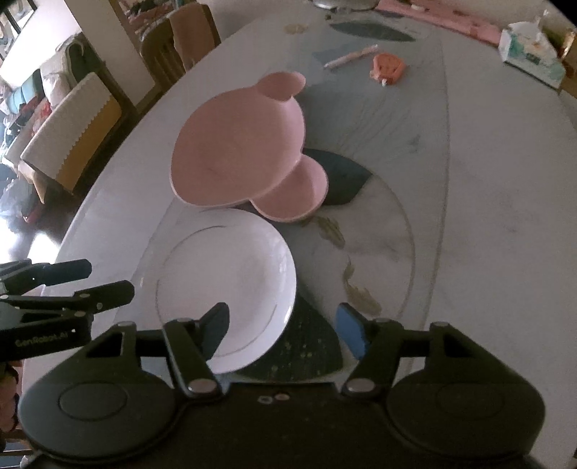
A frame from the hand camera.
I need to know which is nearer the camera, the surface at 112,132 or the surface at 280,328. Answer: Closer: the surface at 280,328
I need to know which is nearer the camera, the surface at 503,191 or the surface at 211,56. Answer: Closer: the surface at 503,191
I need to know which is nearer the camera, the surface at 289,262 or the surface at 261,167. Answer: Closer: the surface at 289,262
